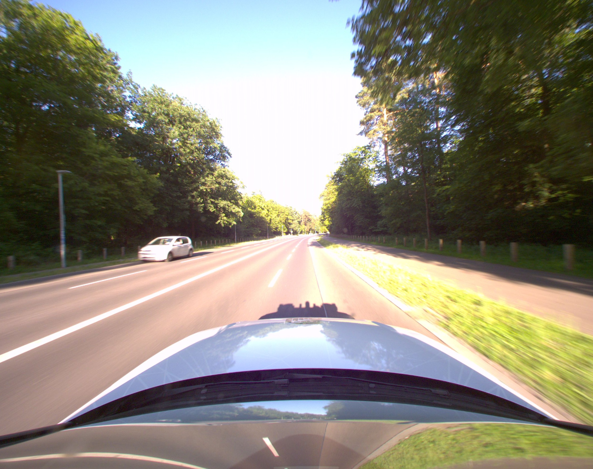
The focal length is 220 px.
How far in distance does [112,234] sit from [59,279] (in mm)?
11081

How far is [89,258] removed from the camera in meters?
15.3

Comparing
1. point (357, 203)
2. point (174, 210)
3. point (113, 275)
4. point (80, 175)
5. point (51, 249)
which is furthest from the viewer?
point (357, 203)

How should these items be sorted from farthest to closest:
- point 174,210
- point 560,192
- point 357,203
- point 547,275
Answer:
point 357,203, point 174,210, point 560,192, point 547,275

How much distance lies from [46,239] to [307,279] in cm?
1930

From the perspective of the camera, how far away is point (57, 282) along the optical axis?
24.1 feet

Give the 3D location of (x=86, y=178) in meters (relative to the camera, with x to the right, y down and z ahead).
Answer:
(-16.04, -4.01, 16.62)

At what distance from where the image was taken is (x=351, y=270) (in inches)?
349

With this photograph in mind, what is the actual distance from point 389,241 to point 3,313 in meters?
23.1

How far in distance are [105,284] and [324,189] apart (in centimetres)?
5255

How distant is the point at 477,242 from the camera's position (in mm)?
14663

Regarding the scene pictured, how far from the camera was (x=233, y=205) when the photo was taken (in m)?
32.6

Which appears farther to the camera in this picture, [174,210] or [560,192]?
[174,210]

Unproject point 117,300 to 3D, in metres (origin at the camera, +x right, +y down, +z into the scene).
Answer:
(-4.36, 1.58, 5.28)

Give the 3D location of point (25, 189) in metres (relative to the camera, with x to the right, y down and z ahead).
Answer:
(-16.56, -2.58, 13.36)

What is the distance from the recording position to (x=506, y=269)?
7.60 m

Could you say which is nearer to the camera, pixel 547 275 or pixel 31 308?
pixel 31 308

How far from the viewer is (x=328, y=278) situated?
729cm

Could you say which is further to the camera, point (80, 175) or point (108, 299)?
point (80, 175)

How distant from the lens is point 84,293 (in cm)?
602

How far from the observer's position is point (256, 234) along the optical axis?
229ft

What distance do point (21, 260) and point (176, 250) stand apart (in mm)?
7615

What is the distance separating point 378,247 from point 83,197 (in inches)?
915
